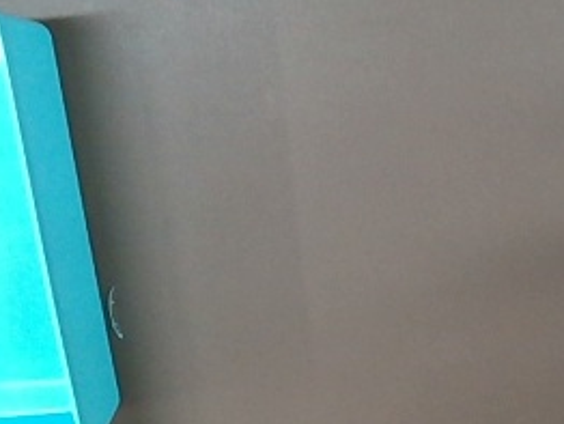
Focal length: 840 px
Prompt: Is distance camera to the spot at pixel <410, 405> smaller than 40 cm? Answer yes or no.
Response: no

Prompt: What's the depth to the bin at pixel <85, 257>? Give it in centimetres.
Response: 63 cm or so.

Prompt: How far back from the lens is the spot at pixel <22, 207>? Give it in centimetres.
Response: It's 66 cm away.

Prompt: Depth estimate for the spot at pixel <345, 59>, please. Give it in centimetres.
Response: Its depth is about 60 cm.

Prompt: Quick one: depth of the spot at pixel <214, 143>? Give it in centimetres.
Response: It's about 62 cm away.

Prompt: The spot at pixel <138, 362> is how far from the camera? Give it in centimetres.
Response: It's about 67 cm away.

